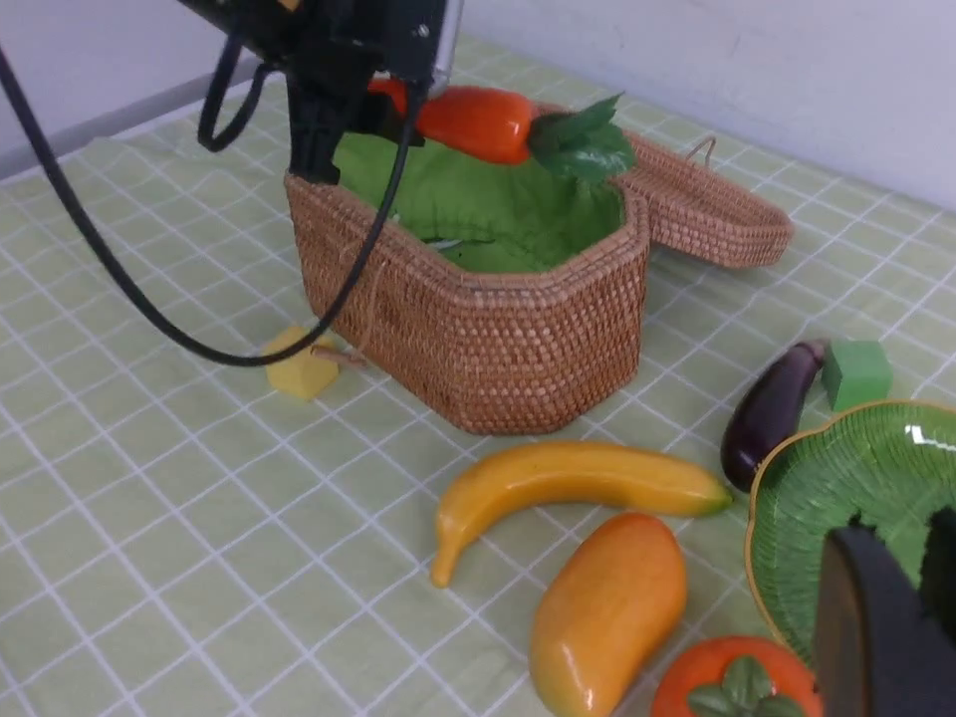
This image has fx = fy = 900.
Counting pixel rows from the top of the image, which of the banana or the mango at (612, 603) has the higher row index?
the mango
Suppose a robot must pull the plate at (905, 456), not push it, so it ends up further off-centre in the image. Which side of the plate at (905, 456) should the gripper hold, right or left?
right
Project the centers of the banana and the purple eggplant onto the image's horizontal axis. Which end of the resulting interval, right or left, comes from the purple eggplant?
right
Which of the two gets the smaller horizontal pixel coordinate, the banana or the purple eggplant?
the banana
